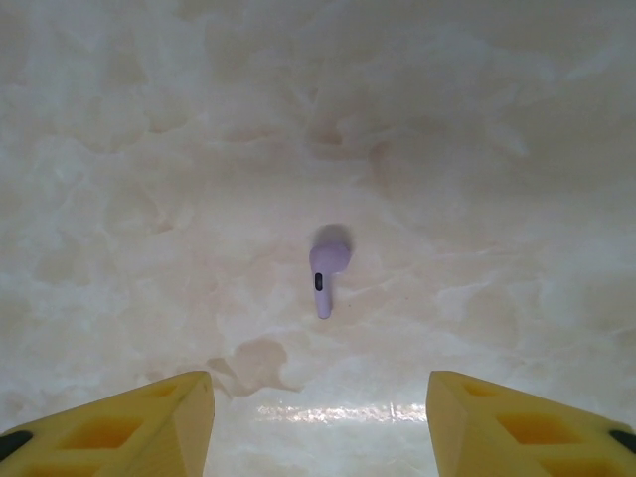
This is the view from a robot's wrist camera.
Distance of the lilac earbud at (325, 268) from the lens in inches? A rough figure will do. 6 inches from the camera.
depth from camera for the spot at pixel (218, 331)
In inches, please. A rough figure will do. 7 inches, roughly.
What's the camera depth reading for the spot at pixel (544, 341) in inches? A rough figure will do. The depth is 6 inches.
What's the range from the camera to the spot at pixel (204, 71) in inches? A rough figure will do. I'd say 7 inches.
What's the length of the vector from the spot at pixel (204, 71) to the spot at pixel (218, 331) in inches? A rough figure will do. Looks like 5 inches.
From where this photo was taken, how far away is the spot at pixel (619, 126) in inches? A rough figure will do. The spot at pixel (619, 126) sits about 5 inches away.
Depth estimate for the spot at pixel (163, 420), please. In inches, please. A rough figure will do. Somewhere near 3 inches.
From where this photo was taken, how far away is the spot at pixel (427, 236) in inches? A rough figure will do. The depth is 6 inches.
